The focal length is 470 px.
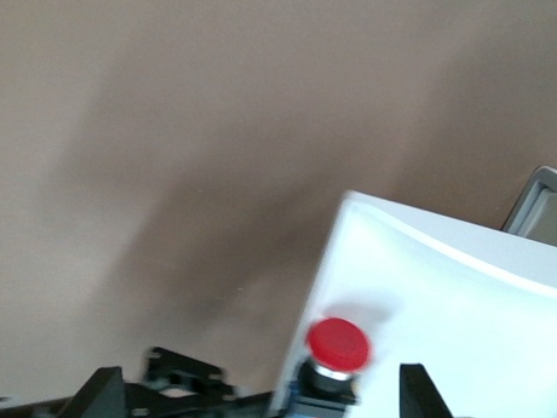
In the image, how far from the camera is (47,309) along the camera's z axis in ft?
1.654

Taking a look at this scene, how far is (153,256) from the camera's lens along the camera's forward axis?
46.6cm

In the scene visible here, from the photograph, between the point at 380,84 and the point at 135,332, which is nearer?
the point at 380,84

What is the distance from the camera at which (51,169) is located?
43.9 cm

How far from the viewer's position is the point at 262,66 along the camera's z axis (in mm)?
384

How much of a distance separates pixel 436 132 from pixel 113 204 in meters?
0.301

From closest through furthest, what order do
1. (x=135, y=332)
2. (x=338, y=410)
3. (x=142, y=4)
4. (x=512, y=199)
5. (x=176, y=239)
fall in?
1. (x=338, y=410)
2. (x=142, y=4)
3. (x=512, y=199)
4. (x=176, y=239)
5. (x=135, y=332)

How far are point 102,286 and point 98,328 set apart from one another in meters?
0.055

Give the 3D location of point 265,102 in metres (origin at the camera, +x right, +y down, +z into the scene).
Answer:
(-0.011, -0.090, 0.396)

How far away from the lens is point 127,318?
19.64 inches

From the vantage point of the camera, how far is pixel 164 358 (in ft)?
1.055

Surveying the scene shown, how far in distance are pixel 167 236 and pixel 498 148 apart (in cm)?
31.1

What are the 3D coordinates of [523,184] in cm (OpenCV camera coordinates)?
(21.5, -2.1, 40.2)

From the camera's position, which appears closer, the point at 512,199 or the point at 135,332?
the point at 512,199

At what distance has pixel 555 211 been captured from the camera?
371 mm

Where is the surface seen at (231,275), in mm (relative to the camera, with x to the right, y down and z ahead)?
(-46, 66, 467)

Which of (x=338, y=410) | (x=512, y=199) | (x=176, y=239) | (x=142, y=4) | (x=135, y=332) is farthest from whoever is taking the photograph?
(x=135, y=332)

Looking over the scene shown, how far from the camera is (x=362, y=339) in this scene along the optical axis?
268 mm

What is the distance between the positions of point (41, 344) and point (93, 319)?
7.6 cm

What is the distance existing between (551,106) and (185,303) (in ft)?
1.255

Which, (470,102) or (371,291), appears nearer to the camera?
(371,291)

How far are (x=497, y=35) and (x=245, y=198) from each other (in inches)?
9.79

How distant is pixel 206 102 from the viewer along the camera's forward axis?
40.1cm
